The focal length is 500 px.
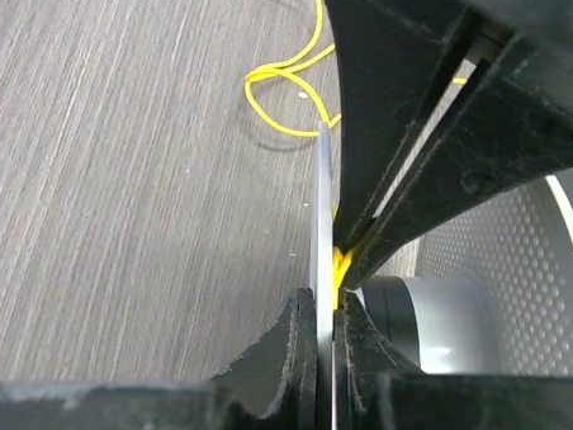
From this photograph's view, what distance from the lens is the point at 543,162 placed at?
79 millimetres

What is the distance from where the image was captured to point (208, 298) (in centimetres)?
30.1

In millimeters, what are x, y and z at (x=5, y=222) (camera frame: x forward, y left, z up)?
(305, 163, -5)

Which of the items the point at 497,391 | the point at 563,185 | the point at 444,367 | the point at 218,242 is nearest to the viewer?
the point at 497,391

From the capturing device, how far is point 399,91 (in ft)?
0.299

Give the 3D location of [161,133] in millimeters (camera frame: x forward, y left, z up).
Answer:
(332, 79, 52)

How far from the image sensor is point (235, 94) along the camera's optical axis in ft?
1.137

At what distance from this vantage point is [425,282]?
0.188m

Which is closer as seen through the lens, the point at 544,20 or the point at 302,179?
the point at 544,20

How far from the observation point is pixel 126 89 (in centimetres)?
34.0

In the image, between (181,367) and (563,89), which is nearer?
(563,89)

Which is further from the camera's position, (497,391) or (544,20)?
(544,20)

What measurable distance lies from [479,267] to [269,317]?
156mm

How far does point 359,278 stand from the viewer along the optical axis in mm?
155

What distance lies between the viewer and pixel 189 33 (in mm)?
358

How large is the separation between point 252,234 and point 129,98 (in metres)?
0.121

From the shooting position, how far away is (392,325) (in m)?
0.170

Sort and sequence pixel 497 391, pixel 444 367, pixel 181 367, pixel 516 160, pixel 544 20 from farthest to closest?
1. pixel 181 367
2. pixel 444 367
3. pixel 516 160
4. pixel 544 20
5. pixel 497 391

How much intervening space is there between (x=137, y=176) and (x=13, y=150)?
0.074 metres

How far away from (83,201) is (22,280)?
5.7cm

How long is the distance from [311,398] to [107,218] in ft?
0.845

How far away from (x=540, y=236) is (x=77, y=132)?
0.285 metres

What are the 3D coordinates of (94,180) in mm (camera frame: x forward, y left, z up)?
(318, 117, 21)
